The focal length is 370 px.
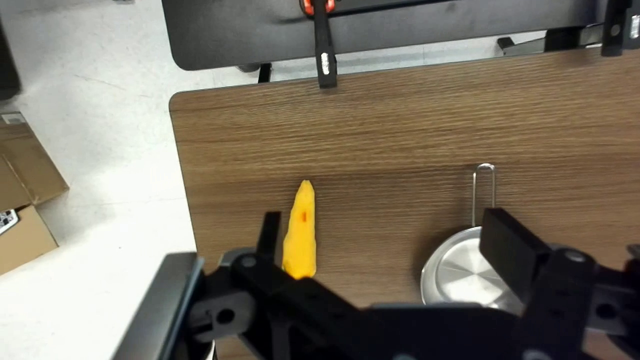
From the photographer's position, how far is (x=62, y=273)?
4.386ft

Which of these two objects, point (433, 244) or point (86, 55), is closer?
point (433, 244)

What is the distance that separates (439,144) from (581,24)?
166mm

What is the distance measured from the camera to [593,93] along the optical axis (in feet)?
1.181

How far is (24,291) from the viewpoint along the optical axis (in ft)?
4.521

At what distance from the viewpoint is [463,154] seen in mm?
386

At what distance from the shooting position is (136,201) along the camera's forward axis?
122.2cm

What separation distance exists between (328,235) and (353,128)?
12.9cm

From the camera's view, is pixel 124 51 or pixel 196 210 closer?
pixel 196 210

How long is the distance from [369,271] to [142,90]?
97.1 cm

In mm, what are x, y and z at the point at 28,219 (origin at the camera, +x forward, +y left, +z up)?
(1072, 854, -110)

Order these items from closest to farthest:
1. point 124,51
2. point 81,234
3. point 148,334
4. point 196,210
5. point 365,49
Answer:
point 148,334 < point 365,49 < point 196,210 < point 124,51 < point 81,234

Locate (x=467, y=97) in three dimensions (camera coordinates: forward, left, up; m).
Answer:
(0.370, -0.148, 0.085)

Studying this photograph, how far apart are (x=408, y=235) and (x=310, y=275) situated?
0.400ft

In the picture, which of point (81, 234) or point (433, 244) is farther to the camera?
point (81, 234)

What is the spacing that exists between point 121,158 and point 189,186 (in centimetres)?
90.6

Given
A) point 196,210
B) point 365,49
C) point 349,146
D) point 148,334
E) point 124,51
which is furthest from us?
point 124,51

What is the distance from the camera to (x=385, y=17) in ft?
1.165

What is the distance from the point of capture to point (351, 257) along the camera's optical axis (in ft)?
1.421

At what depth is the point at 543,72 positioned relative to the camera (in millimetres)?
358

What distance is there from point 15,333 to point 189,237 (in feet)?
2.857

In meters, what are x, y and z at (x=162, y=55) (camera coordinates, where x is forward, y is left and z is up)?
(1.066, 0.461, 0.365)

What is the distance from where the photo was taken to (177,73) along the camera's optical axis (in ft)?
3.525
